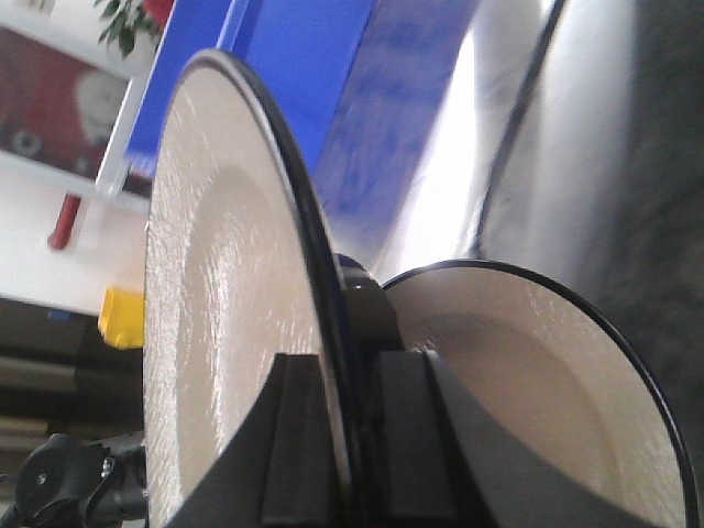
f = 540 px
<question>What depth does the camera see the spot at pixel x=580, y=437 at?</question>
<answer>Its depth is about 255mm.</answer>
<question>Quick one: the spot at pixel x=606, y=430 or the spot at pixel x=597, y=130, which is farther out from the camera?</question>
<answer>The spot at pixel x=597, y=130 is further away.</answer>
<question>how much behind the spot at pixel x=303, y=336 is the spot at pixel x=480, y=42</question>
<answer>I'd say 347mm.</answer>
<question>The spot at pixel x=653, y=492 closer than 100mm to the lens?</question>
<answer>No</answer>
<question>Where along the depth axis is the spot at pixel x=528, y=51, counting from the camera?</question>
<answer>I'd say 448mm.</answer>
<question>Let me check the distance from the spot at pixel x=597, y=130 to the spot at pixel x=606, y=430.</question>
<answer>It's about 206mm.</answer>
